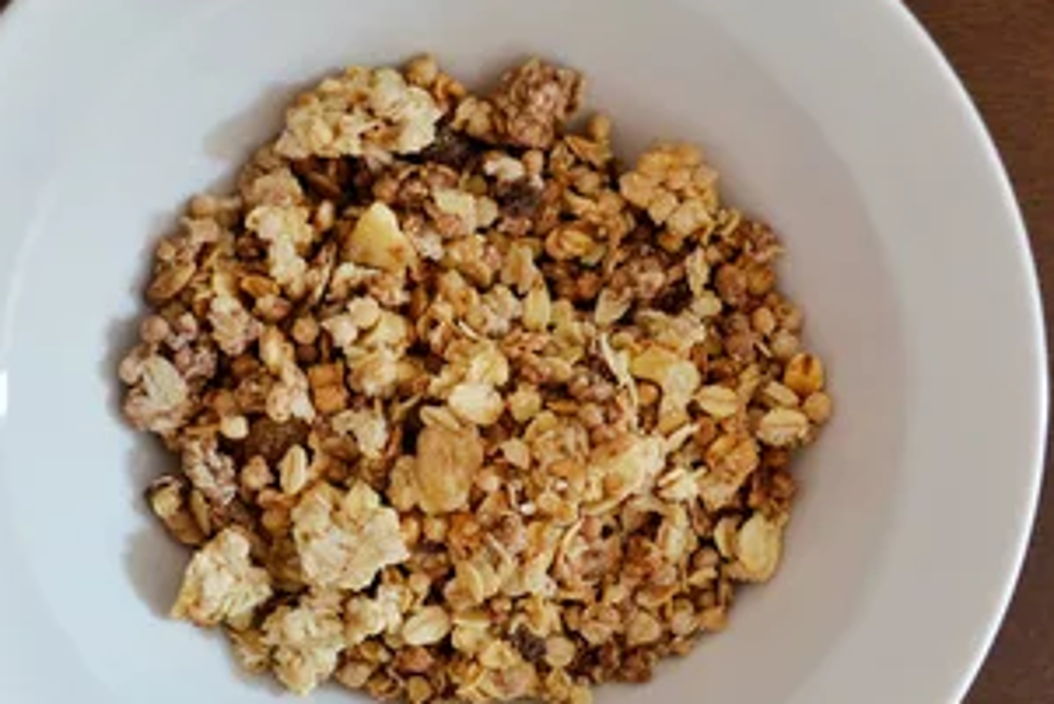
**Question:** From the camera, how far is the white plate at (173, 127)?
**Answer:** ~50.6 centimeters

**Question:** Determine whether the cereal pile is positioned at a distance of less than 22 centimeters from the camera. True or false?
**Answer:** false

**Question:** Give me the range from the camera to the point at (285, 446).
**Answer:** ~51.0 centimeters

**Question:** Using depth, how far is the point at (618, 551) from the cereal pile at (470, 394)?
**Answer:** ~4.3 centimeters

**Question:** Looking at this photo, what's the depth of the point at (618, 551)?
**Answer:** ~51.4 centimeters

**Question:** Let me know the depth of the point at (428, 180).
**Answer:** ~51.5 centimeters

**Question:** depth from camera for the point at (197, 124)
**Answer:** ~51.0 centimeters

